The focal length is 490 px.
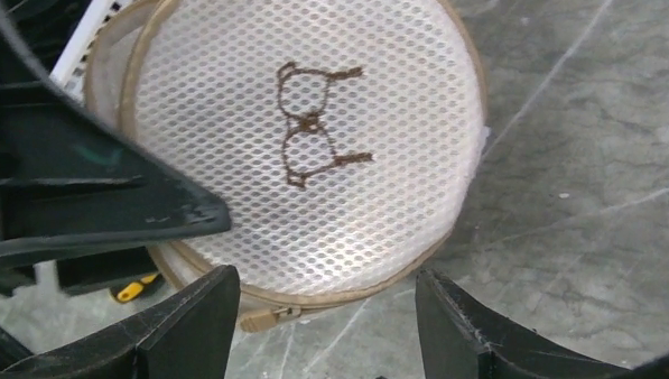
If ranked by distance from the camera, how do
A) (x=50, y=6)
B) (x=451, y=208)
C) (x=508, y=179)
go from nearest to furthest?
(x=451, y=208) → (x=508, y=179) → (x=50, y=6)

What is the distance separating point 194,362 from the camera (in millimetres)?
103

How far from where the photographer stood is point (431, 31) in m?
0.210

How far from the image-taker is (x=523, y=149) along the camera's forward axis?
26.9cm

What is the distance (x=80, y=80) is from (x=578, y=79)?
315 millimetres

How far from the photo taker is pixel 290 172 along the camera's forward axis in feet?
0.695

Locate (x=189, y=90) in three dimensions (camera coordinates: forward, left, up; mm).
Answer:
(217, 63, 43)

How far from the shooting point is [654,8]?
0.254 meters

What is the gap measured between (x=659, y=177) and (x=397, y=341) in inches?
6.34

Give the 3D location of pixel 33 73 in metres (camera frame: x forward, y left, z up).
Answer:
(0.186, 0.113, 0.043)

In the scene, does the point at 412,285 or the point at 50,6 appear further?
the point at 50,6

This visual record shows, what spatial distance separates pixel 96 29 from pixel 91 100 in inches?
5.42

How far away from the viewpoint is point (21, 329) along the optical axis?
457mm

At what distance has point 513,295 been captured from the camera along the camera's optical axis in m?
0.253

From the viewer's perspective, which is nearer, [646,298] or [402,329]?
[646,298]

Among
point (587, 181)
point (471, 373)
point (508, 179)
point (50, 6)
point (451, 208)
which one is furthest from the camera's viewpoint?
point (50, 6)

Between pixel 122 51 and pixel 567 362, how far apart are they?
0.702 feet

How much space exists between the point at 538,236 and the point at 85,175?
216 millimetres

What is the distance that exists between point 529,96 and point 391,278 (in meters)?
0.143

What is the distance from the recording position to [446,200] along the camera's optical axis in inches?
8.05

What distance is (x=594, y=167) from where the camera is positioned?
0.249 meters

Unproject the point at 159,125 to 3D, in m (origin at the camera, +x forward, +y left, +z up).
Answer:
(0.215, 0.076, 0.028)

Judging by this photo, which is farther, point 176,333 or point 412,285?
point 412,285
